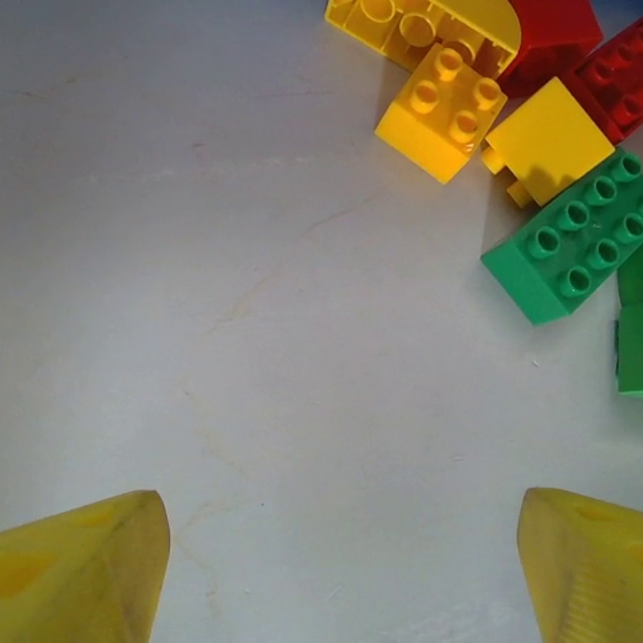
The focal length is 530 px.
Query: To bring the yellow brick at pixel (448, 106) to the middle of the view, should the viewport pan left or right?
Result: right
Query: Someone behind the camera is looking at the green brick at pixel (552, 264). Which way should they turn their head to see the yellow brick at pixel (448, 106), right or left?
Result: left
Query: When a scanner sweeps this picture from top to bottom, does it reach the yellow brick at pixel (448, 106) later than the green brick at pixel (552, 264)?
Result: no
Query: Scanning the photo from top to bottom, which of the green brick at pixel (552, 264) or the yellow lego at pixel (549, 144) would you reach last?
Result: the green brick
